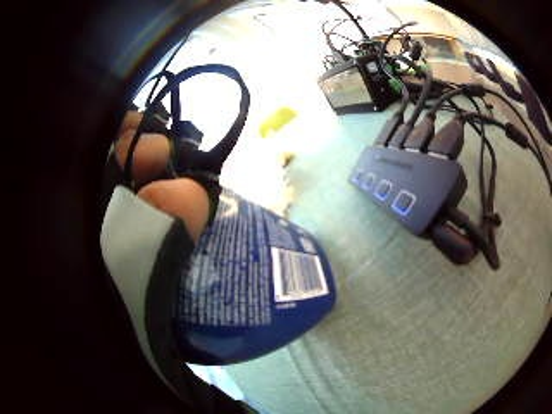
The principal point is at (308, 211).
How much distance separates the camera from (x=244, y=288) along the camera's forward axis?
4.4cm

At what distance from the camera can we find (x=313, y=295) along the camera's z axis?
0.214 feet

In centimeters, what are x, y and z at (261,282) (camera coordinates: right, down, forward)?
(-2.1, 3.1, 5.1)

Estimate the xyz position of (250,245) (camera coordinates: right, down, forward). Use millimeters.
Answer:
(-28, 17, 59)

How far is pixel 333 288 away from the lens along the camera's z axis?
0.270ft

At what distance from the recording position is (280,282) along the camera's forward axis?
57 mm

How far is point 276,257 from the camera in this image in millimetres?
64

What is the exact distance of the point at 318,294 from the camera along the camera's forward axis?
0.226 feet

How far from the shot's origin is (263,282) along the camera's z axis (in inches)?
2.03

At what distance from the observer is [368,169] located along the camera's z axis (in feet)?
0.309

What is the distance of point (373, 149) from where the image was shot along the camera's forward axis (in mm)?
96

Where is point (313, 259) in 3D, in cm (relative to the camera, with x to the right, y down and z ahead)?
(0.3, 3.3, 8.6)
